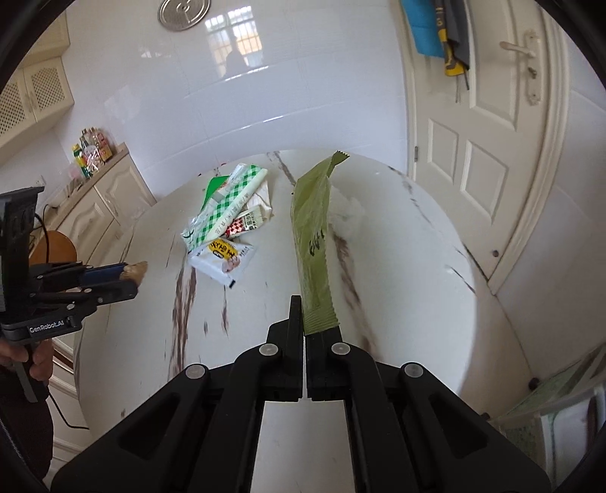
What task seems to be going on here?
Someone seems to be using handheld grippers to pick up and sort or clear packets and wrappers from a table.
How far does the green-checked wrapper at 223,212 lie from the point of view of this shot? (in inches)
10.5
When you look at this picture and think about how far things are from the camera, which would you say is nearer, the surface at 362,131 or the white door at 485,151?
white door at 485,151
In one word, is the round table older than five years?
Unknown
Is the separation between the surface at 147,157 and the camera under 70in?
Yes
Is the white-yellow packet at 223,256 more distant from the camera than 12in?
No
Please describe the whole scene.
A black gripper holds up a long green packet over a white marble-patterned table, where a small pile of wrappers and packets lies. At the left, a hand holds another black gripper device, with cabinets and a counter of bottles behind it. A glossy tiled wall and a white door are in the background.
